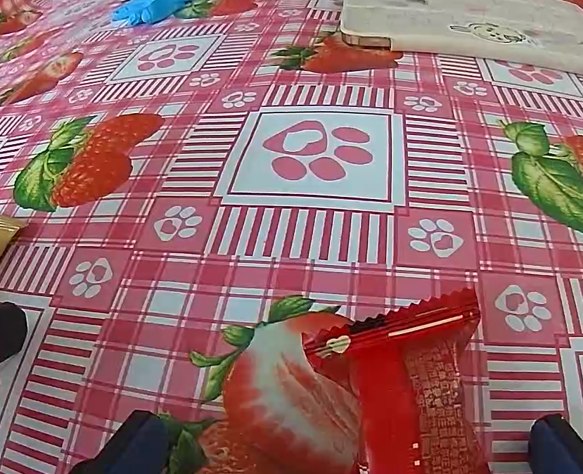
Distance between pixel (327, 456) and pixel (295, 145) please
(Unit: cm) About 13.2 centimeters, straight-line.
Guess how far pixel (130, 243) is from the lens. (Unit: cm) It's 16.3 centimeters away.
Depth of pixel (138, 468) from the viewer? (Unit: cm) Roughly 8.6 centimeters from the viewpoint.
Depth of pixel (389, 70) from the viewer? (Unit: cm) Its depth is about 24.1 centimeters.
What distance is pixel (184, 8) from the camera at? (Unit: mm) It's about 379 millimeters away.
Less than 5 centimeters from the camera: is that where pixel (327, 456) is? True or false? false
